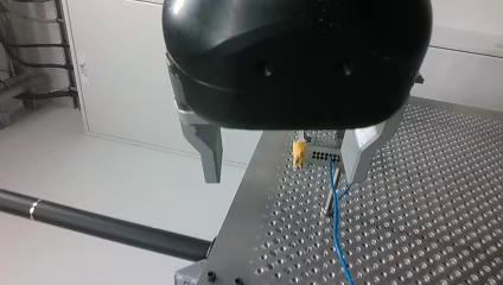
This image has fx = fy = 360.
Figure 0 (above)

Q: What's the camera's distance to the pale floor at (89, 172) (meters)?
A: 1.59
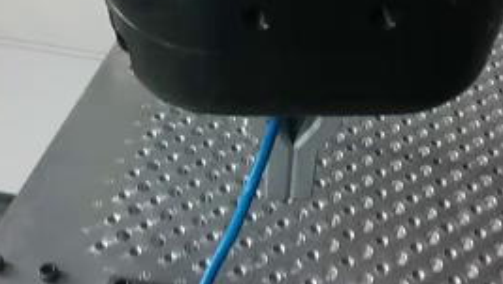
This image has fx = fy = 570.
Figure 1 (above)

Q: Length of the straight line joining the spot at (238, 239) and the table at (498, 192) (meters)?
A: 0.18
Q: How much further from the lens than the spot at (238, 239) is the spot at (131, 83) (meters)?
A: 0.11
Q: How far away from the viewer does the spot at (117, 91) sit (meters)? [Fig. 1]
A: 0.43
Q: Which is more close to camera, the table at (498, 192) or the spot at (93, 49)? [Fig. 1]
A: table at (498, 192)
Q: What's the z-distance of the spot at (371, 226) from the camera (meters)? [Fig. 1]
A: 0.36
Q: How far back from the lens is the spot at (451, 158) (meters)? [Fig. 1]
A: 0.41
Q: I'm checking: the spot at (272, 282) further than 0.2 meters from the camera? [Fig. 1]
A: yes
